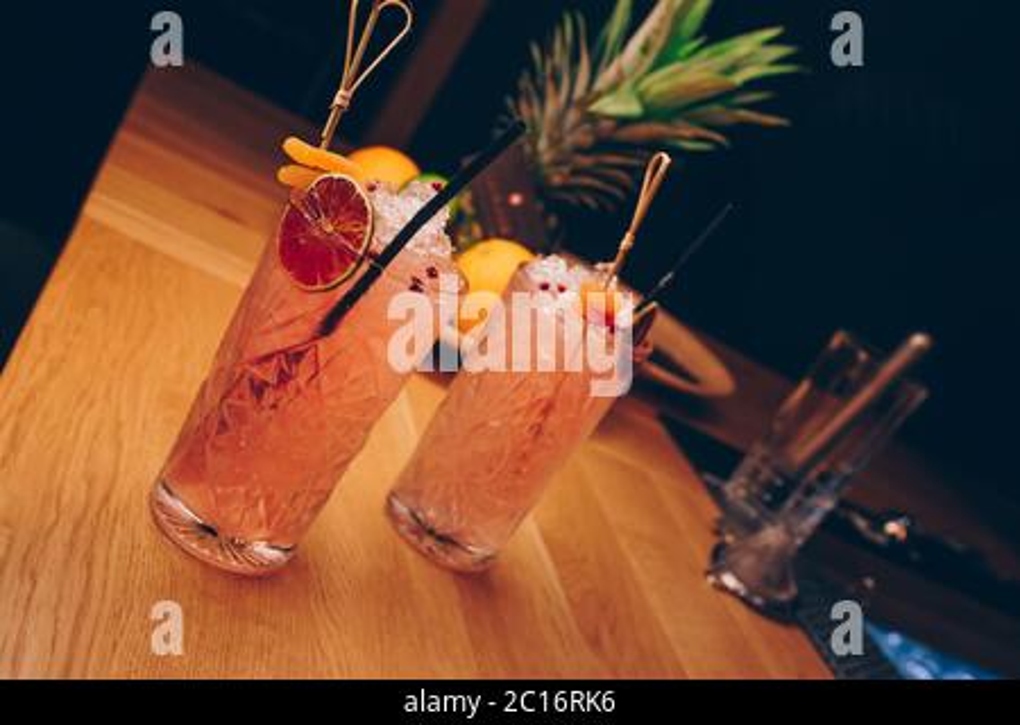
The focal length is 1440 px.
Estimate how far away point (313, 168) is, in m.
0.52
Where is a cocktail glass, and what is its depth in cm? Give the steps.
Position in the image: (293, 402)
Edges: (193, 551), (429, 189)
Apparent size = √((429 - 193)² + (551 - 189)²) = 432 px
True size ≈ 15.8 cm
Depth = focal length · true size / apparent size = 1440 · 15.8 / 432 = 52.7 cm
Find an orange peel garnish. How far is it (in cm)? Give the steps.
Position in the image: (318, 161)
Edges: (284, 150), (363, 173)
Apparent size = √((363 - 284)² + (173 - 150)²) = 82 px
True size ≈ 3.0 cm
Depth = focal length · true size / apparent size = 1440 · 3.0 / 82 = 52.7 cm
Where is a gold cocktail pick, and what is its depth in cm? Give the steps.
Position in the image: (640, 209)
Edges: (608, 286), (665, 152)
Apparent size = √((665 - 608)² + (286 - 152)²) = 146 px
True size ≈ 5.6 cm
Depth = focal length · true size / apparent size = 1440 · 5.6 / 146 = 55.2 cm
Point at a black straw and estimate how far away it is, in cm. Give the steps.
Position in the image: (418, 225)
Edges: (320, 334), (517, 121)
Apparent size = √((517 - 320)² + (334 - 121)²) = 290 px
True size ≈ 9.2 cm
Depth = focal length · true size / apparent size = 1440 · 9.2 / 290 = 45.7 cm
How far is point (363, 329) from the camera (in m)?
0.52
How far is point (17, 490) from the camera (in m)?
0.50
